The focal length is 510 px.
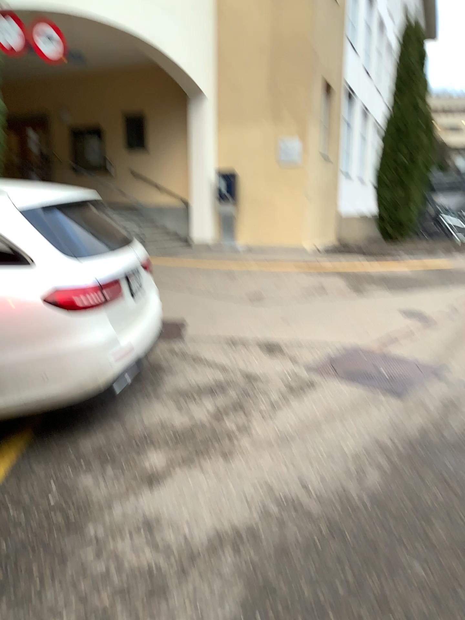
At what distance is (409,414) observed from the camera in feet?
11.0

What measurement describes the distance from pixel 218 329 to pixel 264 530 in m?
2.72

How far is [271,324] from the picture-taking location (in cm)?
491

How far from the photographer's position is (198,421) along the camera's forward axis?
10.4ft

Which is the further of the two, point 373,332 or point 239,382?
point 373,332

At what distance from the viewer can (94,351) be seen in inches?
104

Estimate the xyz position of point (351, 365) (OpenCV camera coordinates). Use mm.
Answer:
(938, 490, 4031)

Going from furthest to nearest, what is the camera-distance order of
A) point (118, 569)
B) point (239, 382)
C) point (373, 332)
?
point (373, 332), point (239, 382), point (118, 569)

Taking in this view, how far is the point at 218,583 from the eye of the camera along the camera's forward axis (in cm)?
189

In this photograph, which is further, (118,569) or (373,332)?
(373,332)

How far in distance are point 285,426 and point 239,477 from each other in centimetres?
66

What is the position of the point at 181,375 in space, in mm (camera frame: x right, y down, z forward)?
(-372, 539, 3840)

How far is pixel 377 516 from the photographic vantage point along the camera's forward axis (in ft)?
7.44

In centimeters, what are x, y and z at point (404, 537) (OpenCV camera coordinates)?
(73, 99, 217)

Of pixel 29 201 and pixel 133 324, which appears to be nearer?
pixel 29 201

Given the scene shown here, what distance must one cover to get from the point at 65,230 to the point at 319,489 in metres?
1.85

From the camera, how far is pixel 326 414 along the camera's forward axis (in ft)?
11.0

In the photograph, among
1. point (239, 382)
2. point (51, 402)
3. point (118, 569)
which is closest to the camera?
point (118, 569)

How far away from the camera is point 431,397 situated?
363cm

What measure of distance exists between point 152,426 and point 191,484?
656mm

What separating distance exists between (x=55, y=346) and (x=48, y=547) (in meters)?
0.93

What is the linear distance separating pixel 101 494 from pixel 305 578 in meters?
1.03

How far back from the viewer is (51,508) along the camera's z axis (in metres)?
2.33
